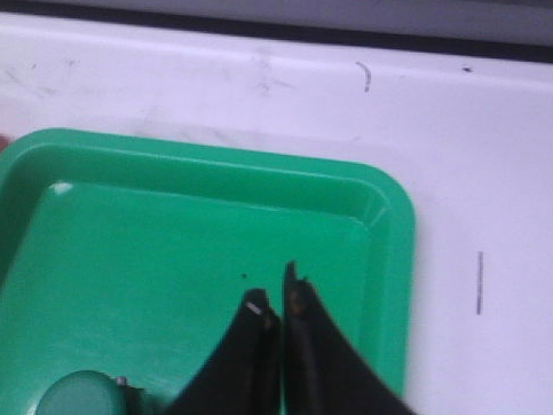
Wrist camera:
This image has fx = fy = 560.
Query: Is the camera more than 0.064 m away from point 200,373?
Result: Yes
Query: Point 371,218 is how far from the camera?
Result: 33.8 cm
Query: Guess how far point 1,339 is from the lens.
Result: 32.2 cm
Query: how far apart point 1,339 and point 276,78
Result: 24.2 cm
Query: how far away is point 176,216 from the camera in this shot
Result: 35.6 cm
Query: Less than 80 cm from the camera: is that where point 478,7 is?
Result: Yes
